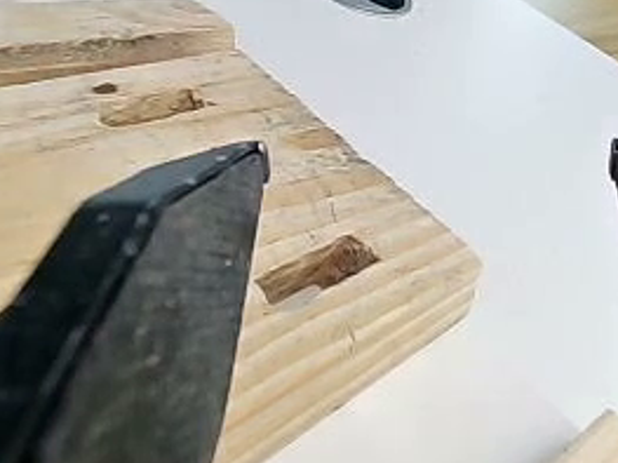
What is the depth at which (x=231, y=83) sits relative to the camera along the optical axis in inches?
11.08

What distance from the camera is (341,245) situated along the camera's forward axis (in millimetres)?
219

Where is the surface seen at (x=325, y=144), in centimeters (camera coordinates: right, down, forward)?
(0.6, -3.2, 26.1)

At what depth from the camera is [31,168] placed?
221 millimetres

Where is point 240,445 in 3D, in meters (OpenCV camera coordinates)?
(-0.015, 0.051, 0.184)

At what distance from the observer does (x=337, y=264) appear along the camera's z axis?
0.697ft

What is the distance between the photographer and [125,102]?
25.7 centimetres

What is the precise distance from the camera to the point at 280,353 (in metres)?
0.187

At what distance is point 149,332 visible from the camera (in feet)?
0.236

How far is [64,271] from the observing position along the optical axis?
0.069m

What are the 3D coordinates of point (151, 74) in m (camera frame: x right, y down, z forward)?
(-0.058, -0.059, 0.274)

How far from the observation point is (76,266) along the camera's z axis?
0.070 meters
